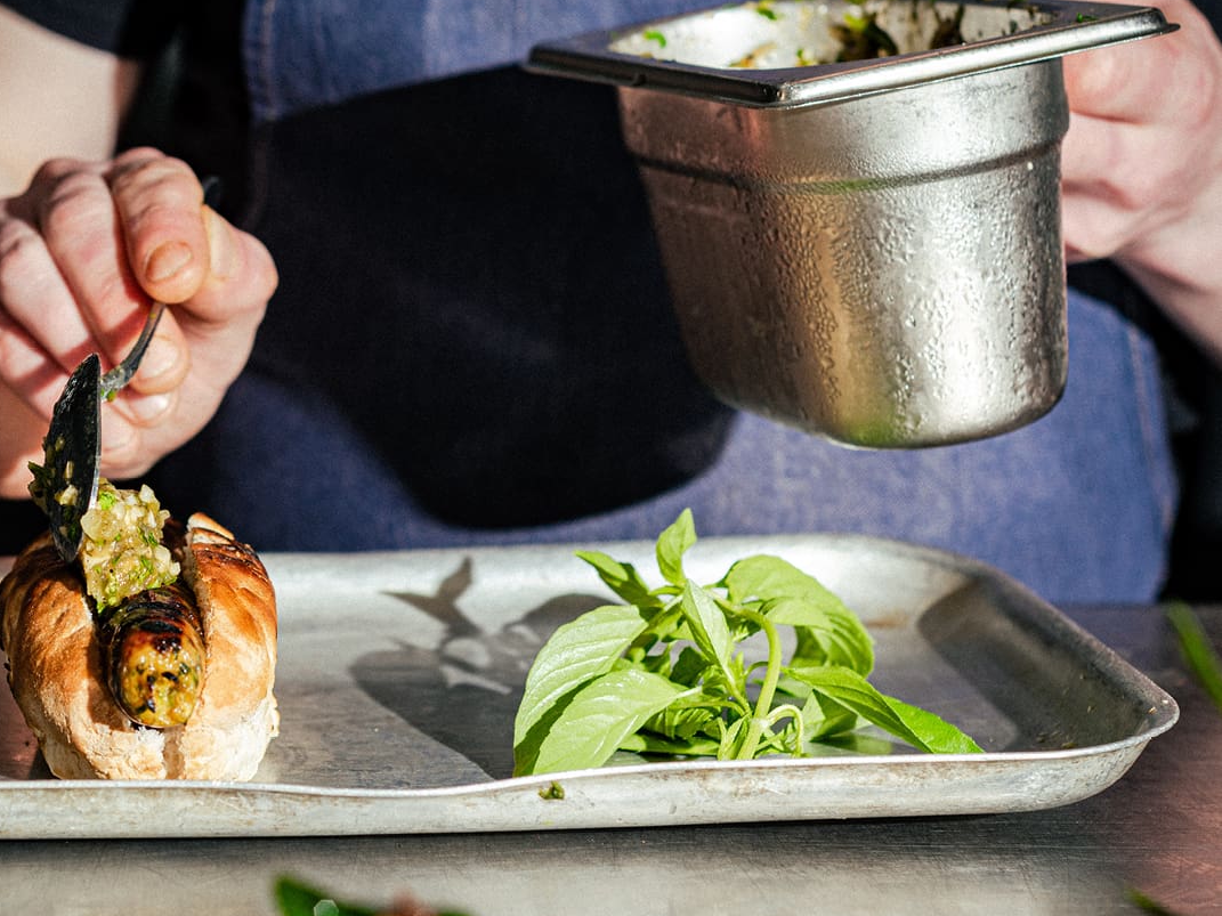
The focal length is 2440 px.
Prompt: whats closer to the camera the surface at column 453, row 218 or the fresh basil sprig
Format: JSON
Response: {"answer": "fresh basil sprig"}

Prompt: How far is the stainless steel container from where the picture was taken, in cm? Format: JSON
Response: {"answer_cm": 68.9}

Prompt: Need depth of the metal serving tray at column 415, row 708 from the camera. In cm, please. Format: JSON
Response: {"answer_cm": 71.9}

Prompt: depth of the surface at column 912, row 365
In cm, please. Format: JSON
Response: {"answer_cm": 70.7}

